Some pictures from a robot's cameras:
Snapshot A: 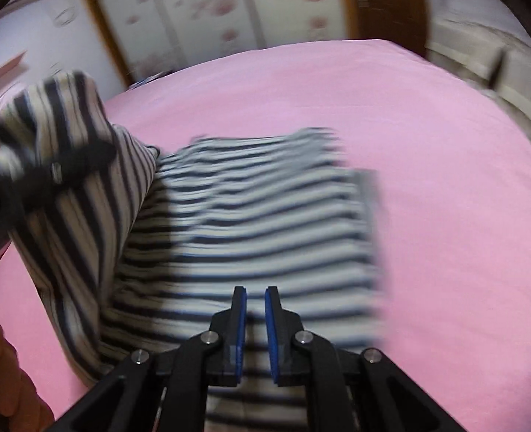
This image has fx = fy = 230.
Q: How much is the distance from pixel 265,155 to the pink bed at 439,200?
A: 19.5 cm.
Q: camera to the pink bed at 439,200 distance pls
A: 18.1 cm.
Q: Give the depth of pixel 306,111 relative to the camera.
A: 34.4 cm.
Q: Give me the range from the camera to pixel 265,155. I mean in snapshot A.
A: 24.8 cm.
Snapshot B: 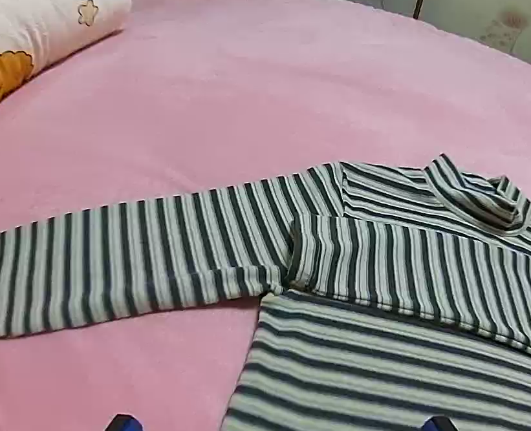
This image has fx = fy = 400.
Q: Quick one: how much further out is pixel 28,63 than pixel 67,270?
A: 29.5 cm.
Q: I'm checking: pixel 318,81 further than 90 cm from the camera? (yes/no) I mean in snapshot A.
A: No.
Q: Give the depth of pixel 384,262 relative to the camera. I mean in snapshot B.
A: 34.6 cm.
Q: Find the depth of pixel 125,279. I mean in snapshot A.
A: 18.1 cm.
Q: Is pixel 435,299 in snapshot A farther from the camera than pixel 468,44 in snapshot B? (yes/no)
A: No.
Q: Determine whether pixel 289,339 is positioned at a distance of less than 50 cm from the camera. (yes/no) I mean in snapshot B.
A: Yes.
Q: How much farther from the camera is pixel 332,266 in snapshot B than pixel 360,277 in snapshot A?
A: 18.7 cm.
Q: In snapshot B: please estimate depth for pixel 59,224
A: 35.8 cm.
